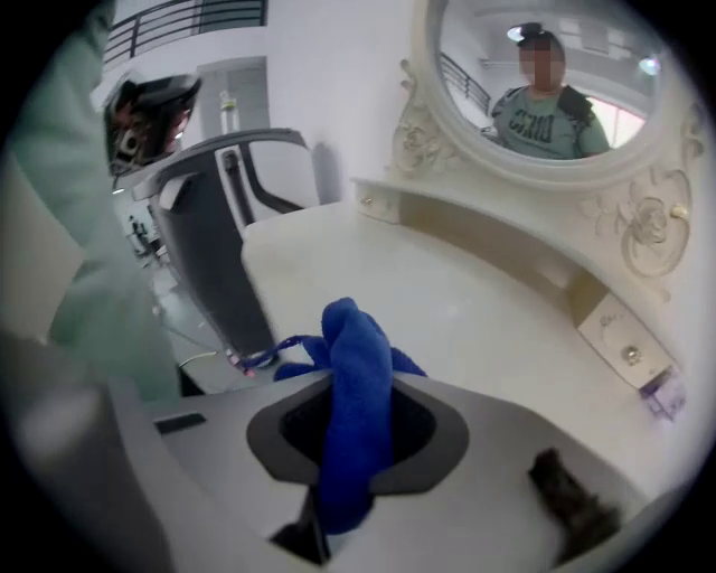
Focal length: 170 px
Guess how far the spot at pixel column 363, row 328 is from the lens. Measure in meters.
approx. 0.096 m
dist the spot at pixel column 342, row 433 to the spot at pixel column 415, row 385? Measure in meters.
approx. 0.045 m
Tell which is farther away: the spot at pixel column 384, row 199 or the spot at pixel column 470, row 294.
the spot at pixel column 384, row 199
What's the z-distance of the spot at pixel column 342, row 433 from the camera? Measure in meters.
approx. 0.068 m
Where along the depth axis is the spot at pixel column 415, row 385, counting from the camera? Measure in meters.
approx. 0.079 m
